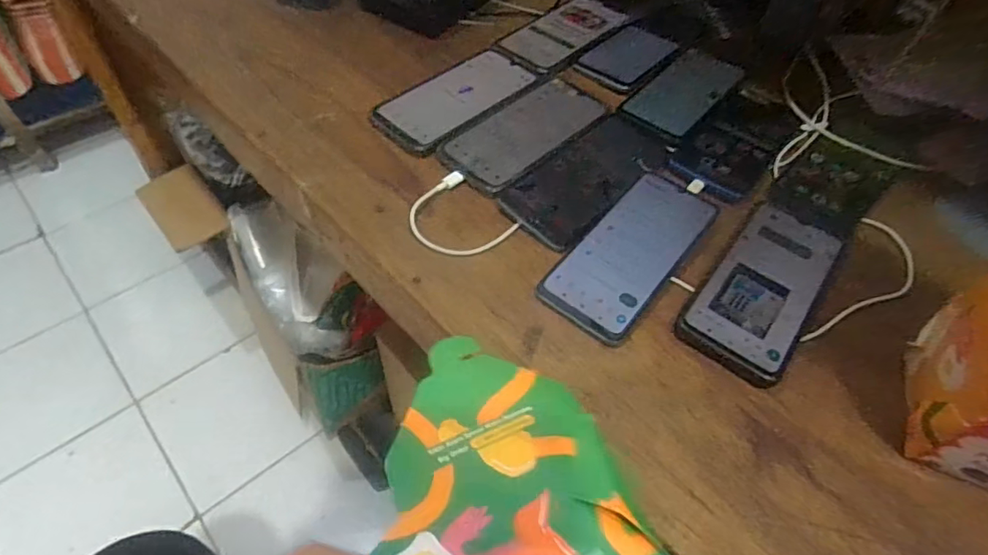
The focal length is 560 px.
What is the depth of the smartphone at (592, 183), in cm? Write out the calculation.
Edges: (527, 232), (645, 126)
Physical size across the line of sight: about 14.0 cm
Size in the image = sqrt((645 - 527)^2 + (232 - 126)^2) = 159 px
Distance = focal length * physical size / size in the image = 560 * 14.0 / 159 = 49.3 cm
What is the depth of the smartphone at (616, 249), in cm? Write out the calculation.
Edges: (676, 185), (573, 323)
Physical size across the line of sight: about 13.9 cm
Size in the image = sqrt((676 - 573)^2 + (323 - 185)^2) = 172 px
Distance = focal length * physical size / size in the image = 560 * 13.9 / 172 = 45.3 cm
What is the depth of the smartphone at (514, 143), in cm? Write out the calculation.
Edges: (464, 174), (585, 94)
Physical size across the line of sight: about 13.8 cm
Size in the image = sqrt((585 - 464)^2 + (174 - 94)^2) = 145 px
Distance = focal length * physical size / size in the image = 560 * 13.8 / 145 = 53.3 cm
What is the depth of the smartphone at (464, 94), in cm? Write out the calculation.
Edges: (390, 136), (517, 63)
Physical size across the line of sight: about 14.5 cm
Size in the image = sqrt((517 - 390)^2 + (136 - 63)^2) = 146 px
Distance = focal length * physical size / size in the image = 560 * 14.5 / 146 = 55.6 cm
